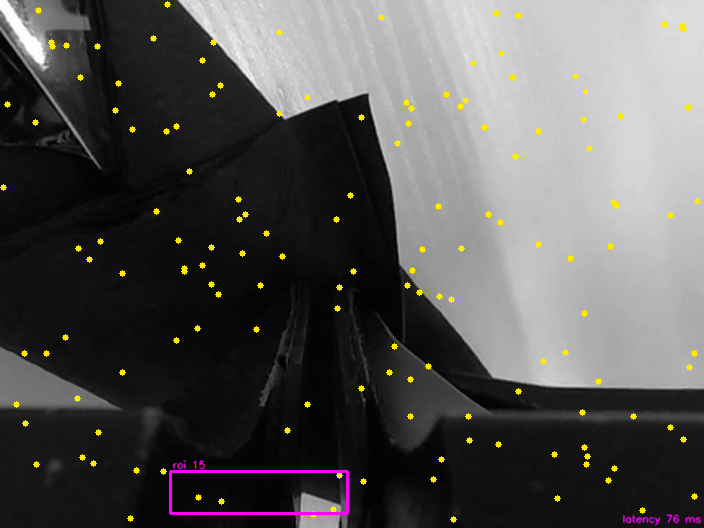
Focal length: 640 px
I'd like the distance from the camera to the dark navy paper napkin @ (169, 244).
14.3 centimeters.

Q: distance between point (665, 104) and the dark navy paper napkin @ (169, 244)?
19.4 centimeters.

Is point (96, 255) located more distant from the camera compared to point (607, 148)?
No.

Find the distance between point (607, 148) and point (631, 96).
2.1 centimeters.

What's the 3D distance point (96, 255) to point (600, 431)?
12.1 centimeters.

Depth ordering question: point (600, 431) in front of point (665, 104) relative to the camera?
Yes.

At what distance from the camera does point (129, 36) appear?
12.8 centimeters.

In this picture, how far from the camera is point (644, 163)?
24.0 centimeters.

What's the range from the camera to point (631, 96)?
22.8 centimeters.

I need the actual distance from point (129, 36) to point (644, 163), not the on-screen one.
19.2 centimeters.

